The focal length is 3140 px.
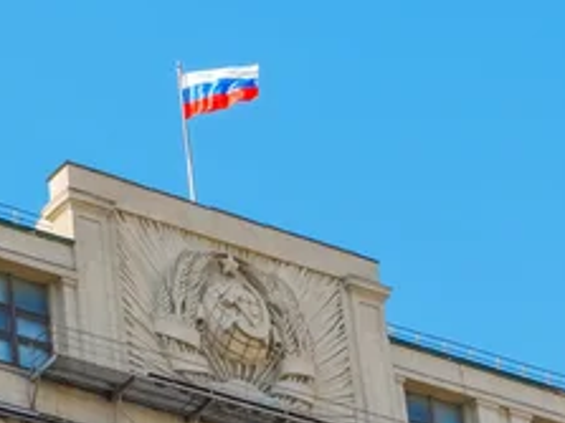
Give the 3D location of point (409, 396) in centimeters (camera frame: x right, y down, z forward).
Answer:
(300, 438, 7450)

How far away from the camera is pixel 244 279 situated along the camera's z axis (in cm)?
7149

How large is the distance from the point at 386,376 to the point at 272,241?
13.5 ft

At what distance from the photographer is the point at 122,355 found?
68260 mm

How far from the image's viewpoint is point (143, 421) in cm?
6800

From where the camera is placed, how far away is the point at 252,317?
2787 inches

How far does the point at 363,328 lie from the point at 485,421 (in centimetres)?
419

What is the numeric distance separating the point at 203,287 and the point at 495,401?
899 cm

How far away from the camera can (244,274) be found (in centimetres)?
7149

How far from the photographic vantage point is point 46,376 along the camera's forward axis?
219 ft

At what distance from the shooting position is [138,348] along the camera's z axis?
6865cm

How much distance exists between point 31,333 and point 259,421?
18.0 ft

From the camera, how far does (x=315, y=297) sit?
72909 millimetres

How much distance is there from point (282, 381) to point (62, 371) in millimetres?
6140

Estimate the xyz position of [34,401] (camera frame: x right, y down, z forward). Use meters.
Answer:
(-5.27, 4.03, 66.57)

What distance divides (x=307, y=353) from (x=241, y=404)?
11.1 feet

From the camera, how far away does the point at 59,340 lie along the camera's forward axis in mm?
67912

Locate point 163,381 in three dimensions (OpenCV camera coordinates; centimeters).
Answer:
(-257, 366, 6778)
